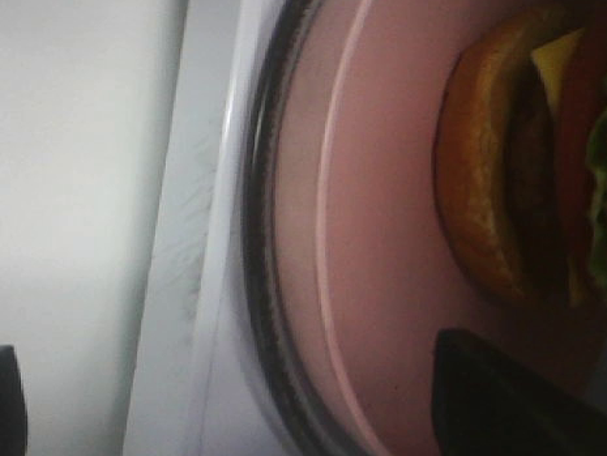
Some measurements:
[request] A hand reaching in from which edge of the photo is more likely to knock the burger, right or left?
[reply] right
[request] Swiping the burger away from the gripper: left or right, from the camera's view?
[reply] right
